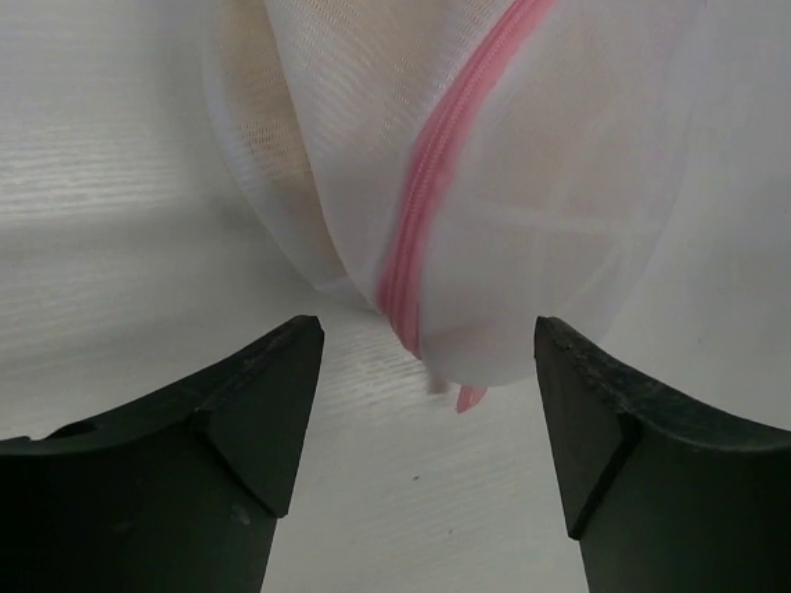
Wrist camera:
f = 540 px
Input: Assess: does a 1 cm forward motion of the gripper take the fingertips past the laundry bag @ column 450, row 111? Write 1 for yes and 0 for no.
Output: 0
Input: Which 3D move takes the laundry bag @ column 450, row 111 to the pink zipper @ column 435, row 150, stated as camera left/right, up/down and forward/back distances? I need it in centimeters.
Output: left 0.4 cm, down 0.8 cm and forward 0.2 cm
